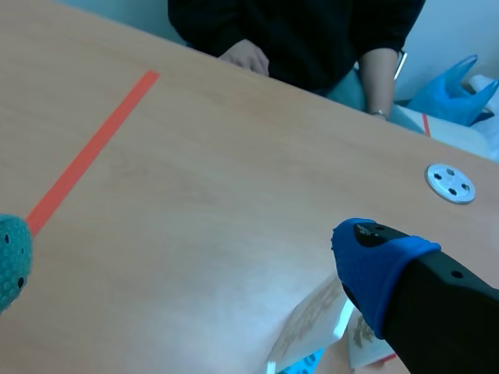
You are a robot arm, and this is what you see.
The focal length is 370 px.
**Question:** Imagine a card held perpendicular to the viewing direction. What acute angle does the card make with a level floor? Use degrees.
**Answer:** 43 deg

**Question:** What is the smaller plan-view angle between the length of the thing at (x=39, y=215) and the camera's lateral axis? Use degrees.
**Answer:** 75 deg

